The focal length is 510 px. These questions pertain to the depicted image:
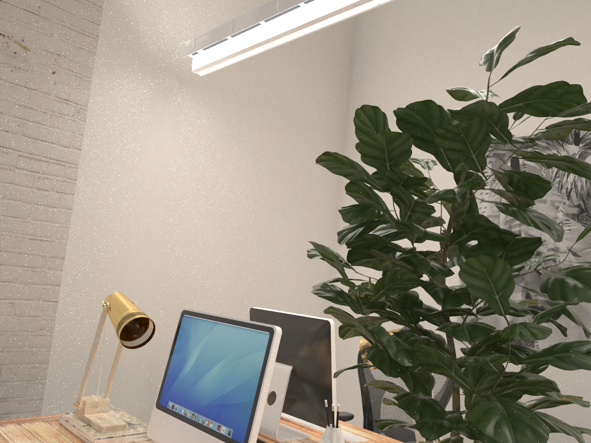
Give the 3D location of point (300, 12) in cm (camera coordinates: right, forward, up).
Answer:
(2, 211, 89)

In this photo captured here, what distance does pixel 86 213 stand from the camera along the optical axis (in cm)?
262

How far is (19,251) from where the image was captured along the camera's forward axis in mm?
2396

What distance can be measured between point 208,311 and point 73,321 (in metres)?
0.81

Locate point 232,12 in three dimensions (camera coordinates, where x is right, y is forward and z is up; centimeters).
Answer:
(-40, 326, 138)

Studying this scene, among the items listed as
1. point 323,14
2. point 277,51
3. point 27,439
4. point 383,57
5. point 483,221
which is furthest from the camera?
point 383,57

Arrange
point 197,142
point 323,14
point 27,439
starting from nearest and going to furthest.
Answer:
1. point 27,439
2. point 323,14
3. point 197,142

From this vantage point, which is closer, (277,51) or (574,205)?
(574,205)

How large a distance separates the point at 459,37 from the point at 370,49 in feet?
2.51

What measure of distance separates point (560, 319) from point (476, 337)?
232 centimetres

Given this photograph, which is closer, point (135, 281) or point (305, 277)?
point (135, 281)

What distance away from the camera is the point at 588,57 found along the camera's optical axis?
9.18 feet

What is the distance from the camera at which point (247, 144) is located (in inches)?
132

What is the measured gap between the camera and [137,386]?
280 centimetres

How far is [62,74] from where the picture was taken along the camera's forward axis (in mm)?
2538

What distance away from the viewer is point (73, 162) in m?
2.57

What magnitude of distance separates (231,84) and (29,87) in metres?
1.21

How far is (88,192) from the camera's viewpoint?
103 inches

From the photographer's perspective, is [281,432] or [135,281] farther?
[135,281]

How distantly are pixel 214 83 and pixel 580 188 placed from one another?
2167 mm

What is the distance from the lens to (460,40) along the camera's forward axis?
3.40 meters

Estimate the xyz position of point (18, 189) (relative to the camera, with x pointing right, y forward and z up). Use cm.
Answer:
(-130, 240, 19)

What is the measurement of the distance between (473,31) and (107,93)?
2320 mm
